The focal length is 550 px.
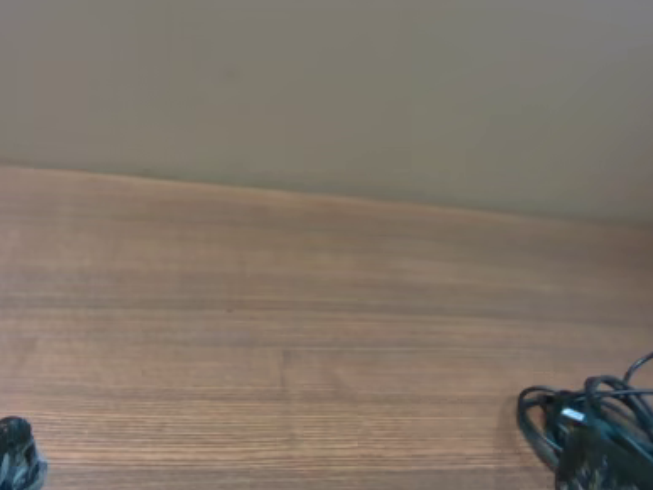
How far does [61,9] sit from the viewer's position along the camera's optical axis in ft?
1.665

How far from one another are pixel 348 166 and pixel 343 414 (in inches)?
14.23

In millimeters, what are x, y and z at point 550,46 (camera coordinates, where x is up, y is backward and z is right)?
(216, -610, 245)

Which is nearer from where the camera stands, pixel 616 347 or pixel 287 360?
pixel 287 360

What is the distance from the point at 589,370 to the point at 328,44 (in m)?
0.390

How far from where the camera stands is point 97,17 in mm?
517

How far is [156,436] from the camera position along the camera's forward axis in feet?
0.976

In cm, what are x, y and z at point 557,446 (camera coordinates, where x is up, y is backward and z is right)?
(-12.7, -34.6, 14.6)

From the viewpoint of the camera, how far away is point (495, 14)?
1.908ft

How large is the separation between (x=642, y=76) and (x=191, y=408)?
626mm

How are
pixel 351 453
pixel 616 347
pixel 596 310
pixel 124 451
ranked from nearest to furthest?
pixel 124 451 < pixel 351 453 < pixel 616 347 < pixel 596 310

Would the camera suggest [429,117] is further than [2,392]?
Yes

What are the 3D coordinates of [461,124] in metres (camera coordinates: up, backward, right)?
(0.139, -0.641, 0.155)

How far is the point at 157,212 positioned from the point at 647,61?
57.0 centimetres

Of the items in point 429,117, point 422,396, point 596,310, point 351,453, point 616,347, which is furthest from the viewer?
point 429,117

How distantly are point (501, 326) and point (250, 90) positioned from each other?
1.127 feet

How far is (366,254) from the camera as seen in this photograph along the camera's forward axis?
20.92 inches

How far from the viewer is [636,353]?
1.520 ft

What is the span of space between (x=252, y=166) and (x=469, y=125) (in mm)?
255

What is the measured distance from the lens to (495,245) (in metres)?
0.602

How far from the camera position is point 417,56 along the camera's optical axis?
0.590 meters

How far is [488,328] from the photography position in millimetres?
457

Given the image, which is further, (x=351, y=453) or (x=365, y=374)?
(x=365, y=374)
